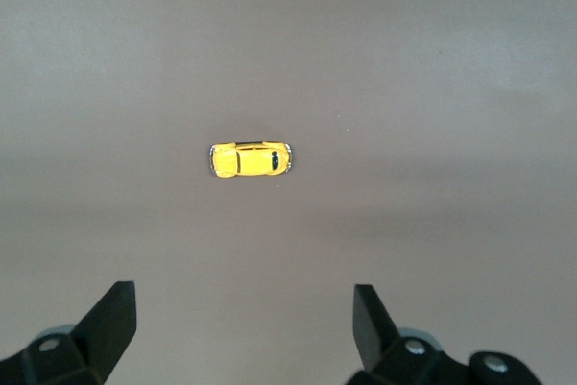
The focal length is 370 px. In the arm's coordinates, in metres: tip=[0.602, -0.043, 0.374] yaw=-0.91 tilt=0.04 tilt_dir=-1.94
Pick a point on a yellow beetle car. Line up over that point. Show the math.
Yellow beetle car: pixel (260, 157)
Going straight down, the gripper lands at: (256, 164)
Gap right in the image ≈ 0.006 m
Gap up in the image ≈ 0.008 m
Image right, in the arm's axes = (cos(yaw), sin(yaw)) = (cos(-0.91), sin(-0.91)) = (0.614, -0.790)
Image up, in the arm's axes = (-sin(yaw), cos(yaw)) = (0.790, 0.614)
Move = gap right × image right + gap up × image up = 0.006 × (0.614, -0.790) + 0.008 × (0.790, 0.614) = (0.010, 0.000) m
Target = tip + move = (0.602, -0.043) + (0.010, 0.000) = (0.612, -0.043) m
Distance to move = √(0.010² + 0.000²) = 0.010 m
Lined up before the move (within 0.02 m)? 0.010 < 0.02, so yes
